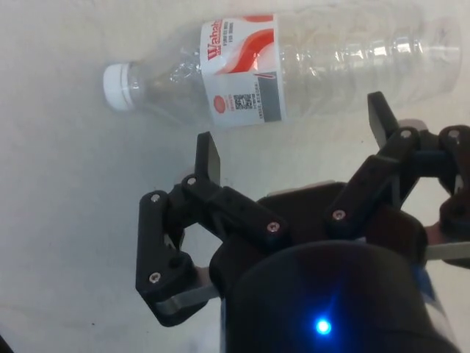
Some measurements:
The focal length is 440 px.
The white cap located at column 116, row 88 vs the printed red-and-white label located at column 240, row 64: smaller in real life is the white cap.
Left/right direction to push the bottle located at column 297, row 65 to the white cap located at column 116, row 88: left.
Since the printed red-and-white label located at column 240, row 64 won't move, the white cap located at column 116, row 88 must go to the right in the image to meet it.
